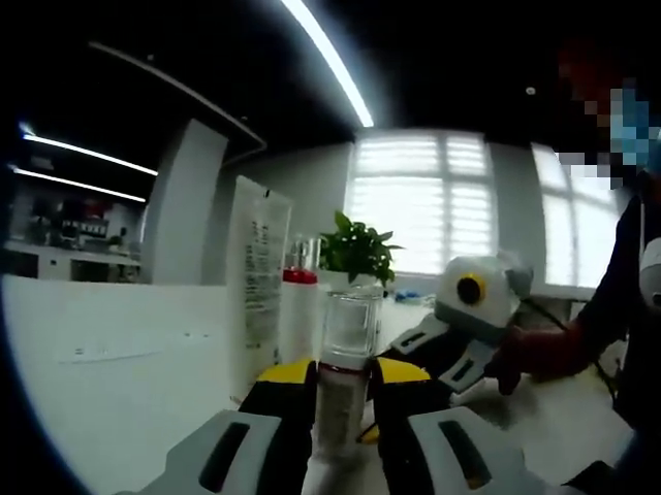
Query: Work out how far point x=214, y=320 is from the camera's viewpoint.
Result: 0.41m
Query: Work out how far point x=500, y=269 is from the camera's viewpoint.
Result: 0.14m
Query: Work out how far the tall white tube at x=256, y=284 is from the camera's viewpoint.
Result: 0.13m
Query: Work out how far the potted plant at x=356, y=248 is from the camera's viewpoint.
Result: 0.84m
